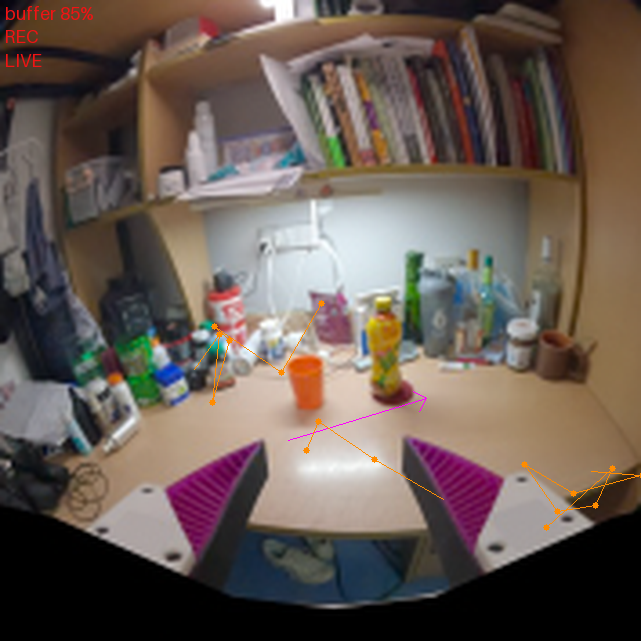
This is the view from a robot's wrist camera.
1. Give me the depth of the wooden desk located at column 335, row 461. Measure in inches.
19.8
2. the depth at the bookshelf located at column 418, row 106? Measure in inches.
19.3
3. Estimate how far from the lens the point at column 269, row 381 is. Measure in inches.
30.1
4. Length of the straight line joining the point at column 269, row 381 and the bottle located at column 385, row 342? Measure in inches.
12.9
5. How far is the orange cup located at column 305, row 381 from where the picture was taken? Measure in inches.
24.2
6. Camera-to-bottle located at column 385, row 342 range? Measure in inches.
22.9
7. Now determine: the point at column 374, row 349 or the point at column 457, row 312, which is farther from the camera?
point at column 457, row 312
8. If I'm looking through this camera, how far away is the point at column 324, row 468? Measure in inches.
19.2
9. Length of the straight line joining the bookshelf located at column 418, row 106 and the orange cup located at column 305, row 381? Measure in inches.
23.3
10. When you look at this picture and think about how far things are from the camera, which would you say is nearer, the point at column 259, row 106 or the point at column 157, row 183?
point at column 157, row 183
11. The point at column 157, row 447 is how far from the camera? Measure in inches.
21.8
